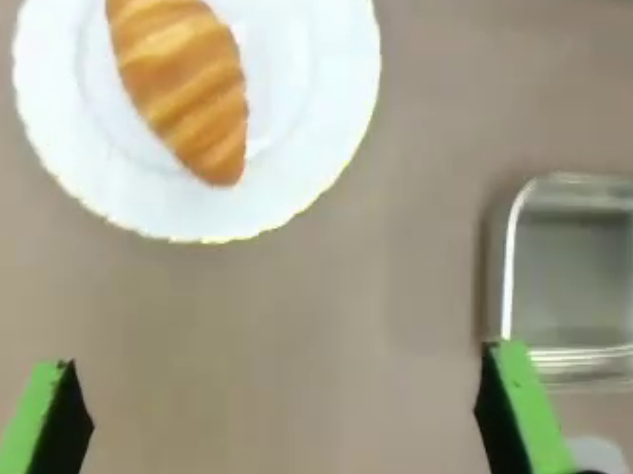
How far is the surface at (475, 452) to the croissant @ (178, 70) (millimetres)? Just the number. Answer: 308
Between the surface at (331, 269) and the surface at (205, 423), what's the distance (millimetres)? Just the number. Answer: 125
How far do you reckon the surface at (363, 74) is from the surface at (584, 422) (millimetres)? Just the number. Answer: 285
farther from camera: the surface at (331, 269) than the croissant @ (178, 70)? Answer: yes
